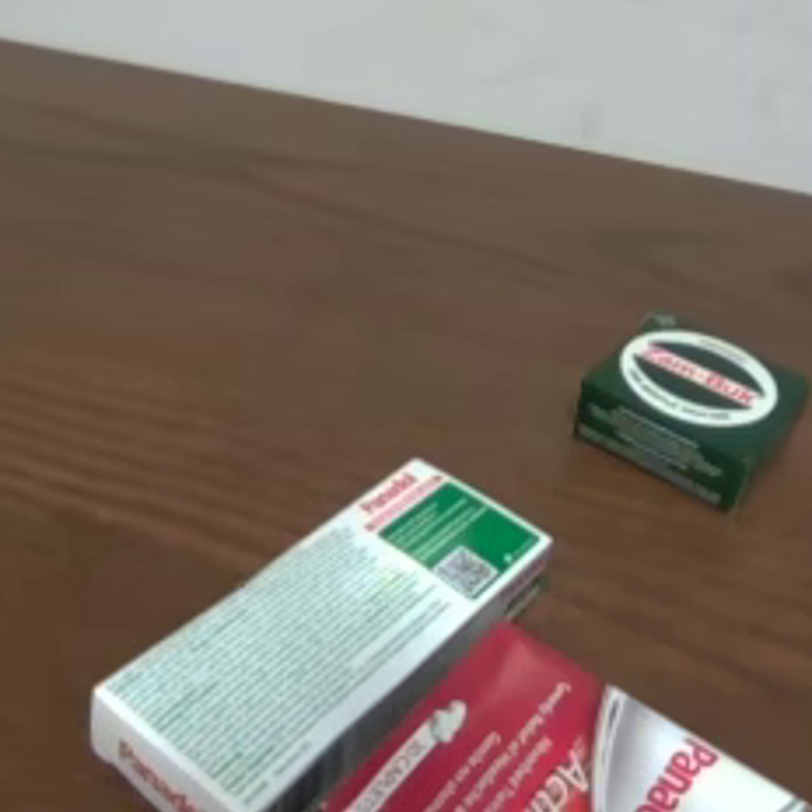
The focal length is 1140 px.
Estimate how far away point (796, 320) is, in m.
0.492
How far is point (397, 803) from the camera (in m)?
0.242
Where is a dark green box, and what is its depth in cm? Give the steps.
Location: (691, 407)
Endpoints: (604, 364), (776, 450)
Span in pixels = √((776 - 604)² + (450 - 364)²) = 192 px
Real span ≈ 6.5 cm
Distance from the camera = focal length × real span / span in pixels = 1140 × 6.5 / 192 = 38.6 cm
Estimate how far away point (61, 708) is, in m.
0.287
